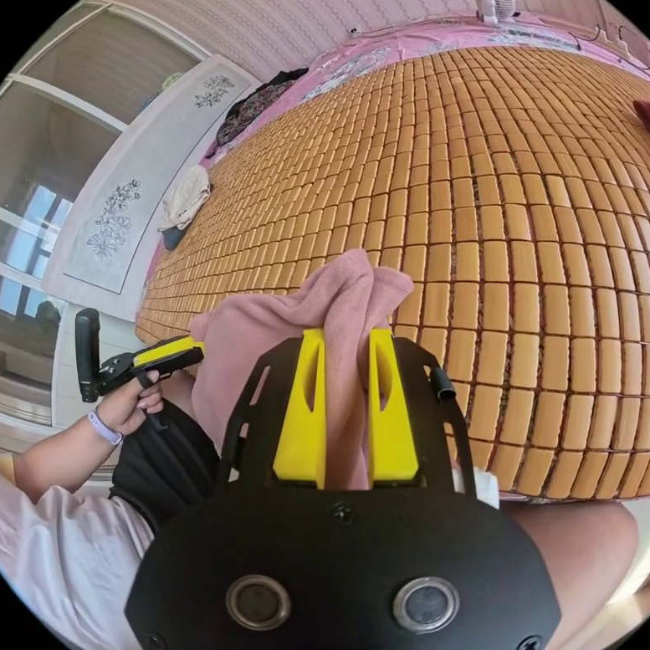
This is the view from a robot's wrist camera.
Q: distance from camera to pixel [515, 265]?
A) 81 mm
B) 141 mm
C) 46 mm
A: B
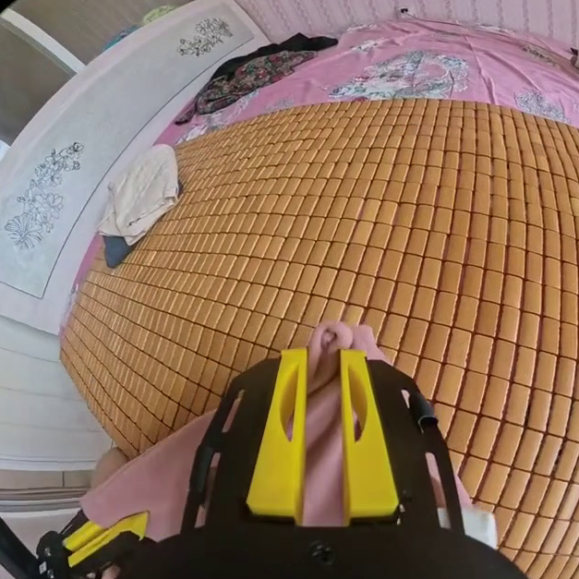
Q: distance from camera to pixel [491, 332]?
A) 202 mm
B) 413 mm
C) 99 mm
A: A
